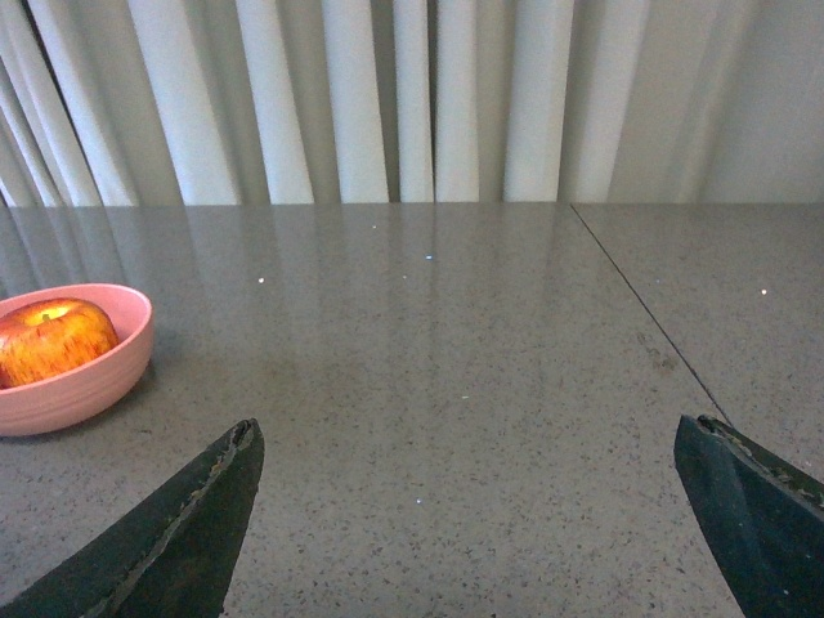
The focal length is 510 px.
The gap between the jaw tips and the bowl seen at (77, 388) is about 27.2 cm.
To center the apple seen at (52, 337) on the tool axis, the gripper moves 22.9 cm to the left and 9.8 cm down.
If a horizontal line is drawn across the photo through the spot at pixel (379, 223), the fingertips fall below it.
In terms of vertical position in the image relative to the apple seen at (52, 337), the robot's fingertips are further down.
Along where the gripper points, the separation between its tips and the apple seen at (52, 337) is 18.5 cm.
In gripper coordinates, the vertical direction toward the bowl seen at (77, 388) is down.
